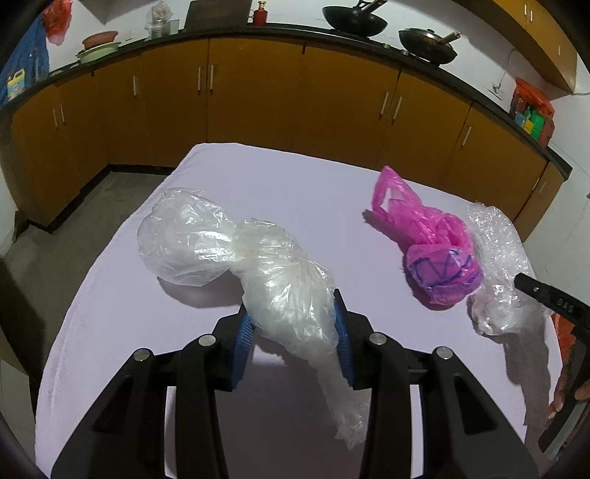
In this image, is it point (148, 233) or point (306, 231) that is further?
point (306, 231)

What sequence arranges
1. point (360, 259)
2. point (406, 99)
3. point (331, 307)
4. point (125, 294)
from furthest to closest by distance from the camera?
point (406, 99)
point (360, 259)
point (125, 294)
point (331, 307)

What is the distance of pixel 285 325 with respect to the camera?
0.307 ft

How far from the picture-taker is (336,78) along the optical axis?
701mm

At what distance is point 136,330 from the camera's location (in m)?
0.122

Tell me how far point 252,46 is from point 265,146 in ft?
1.504

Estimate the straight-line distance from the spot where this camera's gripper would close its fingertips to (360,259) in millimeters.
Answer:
96

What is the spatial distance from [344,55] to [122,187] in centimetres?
128.9

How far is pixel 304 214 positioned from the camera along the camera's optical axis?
0.233 meters

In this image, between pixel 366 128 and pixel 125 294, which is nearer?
pixel 125 294

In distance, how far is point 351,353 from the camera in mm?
72

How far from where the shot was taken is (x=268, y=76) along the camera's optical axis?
2.348 feet

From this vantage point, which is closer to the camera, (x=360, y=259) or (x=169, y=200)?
(x=169, y=200)

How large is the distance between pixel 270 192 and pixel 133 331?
19.7 cm

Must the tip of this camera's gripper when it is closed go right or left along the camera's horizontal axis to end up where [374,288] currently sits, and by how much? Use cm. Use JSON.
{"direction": "right", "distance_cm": 6.9}

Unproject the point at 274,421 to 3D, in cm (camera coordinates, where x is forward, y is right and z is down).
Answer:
(10.2, -1.2, 10.8)

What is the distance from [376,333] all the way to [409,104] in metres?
0.983

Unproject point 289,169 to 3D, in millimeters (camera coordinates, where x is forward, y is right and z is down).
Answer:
(292, -7, -94)

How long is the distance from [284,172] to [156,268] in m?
0.210

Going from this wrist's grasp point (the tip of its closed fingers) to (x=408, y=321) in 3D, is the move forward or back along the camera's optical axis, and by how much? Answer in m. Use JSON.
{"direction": "forward", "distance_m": 0.032}

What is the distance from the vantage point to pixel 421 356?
6.8cm

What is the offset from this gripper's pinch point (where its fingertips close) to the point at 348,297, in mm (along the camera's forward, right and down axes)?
(42, 43, 11)

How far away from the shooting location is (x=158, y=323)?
0.130 metres

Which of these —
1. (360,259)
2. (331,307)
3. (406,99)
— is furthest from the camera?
(406,99)

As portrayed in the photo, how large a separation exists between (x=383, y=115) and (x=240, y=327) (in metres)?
0.970

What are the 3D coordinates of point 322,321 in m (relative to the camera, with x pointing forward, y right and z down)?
(0.097, 0.013, 0.036)

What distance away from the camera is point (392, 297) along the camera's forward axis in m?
0.177
